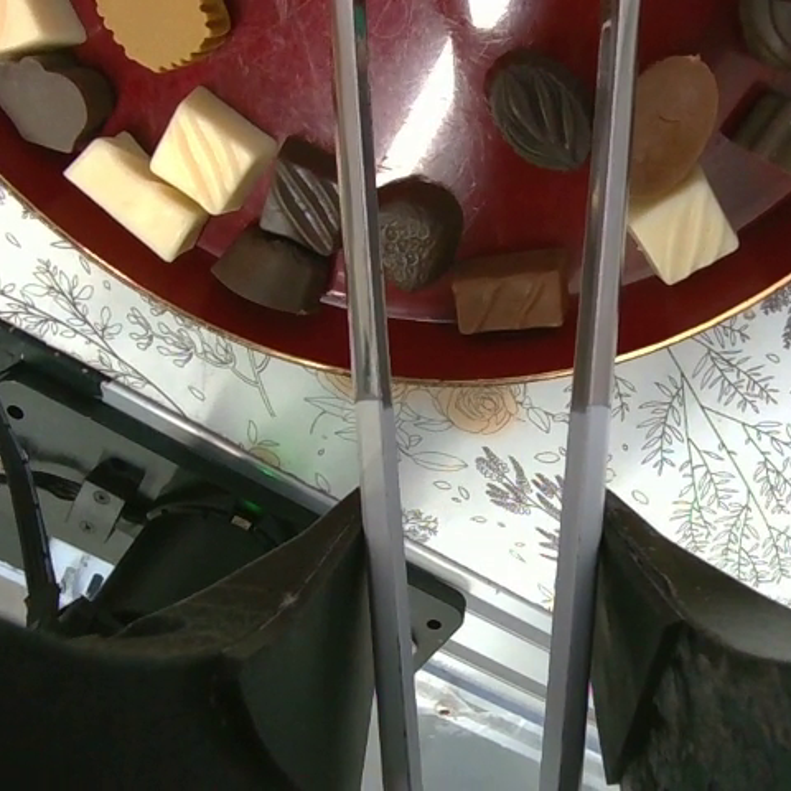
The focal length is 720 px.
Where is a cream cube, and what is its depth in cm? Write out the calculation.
Position in the image: (216, 152)
Opposite edges: (184, 192), (239, 114)
Span in pixels = sqrt((239 - 184)^2 + (192 - 114)^2) = 95 px
Real span: about 2.7 cm
Depth = focal length * real span / span in pixels = 720 * 2.7 / 95 = 20.5 cm
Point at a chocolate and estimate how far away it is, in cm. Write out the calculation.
Position in the image: (541, 111)
Opposite edges: (540, 55), (540, 167)
Span in pixels = 167 - 55 = 112 px
Real span: about 2.8 cm
Depth = focal length * real span / span in pixels = 720 * 2.8 / 112 = 18.0 cm
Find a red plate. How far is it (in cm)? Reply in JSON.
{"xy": [439, 40], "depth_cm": 19.2}
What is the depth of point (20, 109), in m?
0.194
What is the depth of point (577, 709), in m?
0.119
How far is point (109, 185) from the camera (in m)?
0.199
